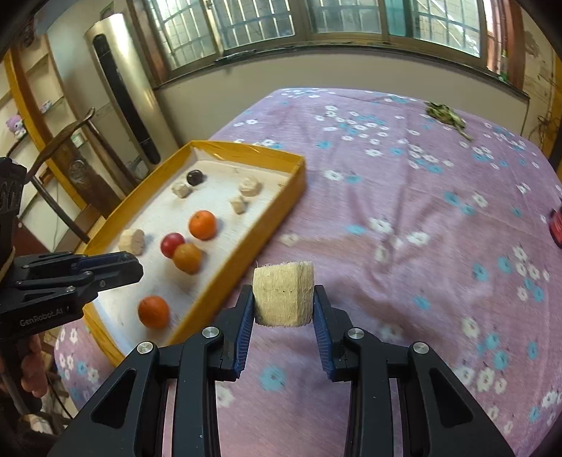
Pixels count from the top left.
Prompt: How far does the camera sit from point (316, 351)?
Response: The distance from the camera to point (316, 351) is 160 mm.

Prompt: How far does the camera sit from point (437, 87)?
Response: The distance from the camera to point (437, 87) is 759 mm.

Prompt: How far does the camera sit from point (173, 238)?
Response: The distance from the camera to point (173, 238) is 234 mm.

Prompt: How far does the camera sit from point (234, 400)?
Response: The distance from the camera to point (234, 400) is 141 mm.

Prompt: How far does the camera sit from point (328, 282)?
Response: The distance from the camera to point (328, 282) is 198 mm.

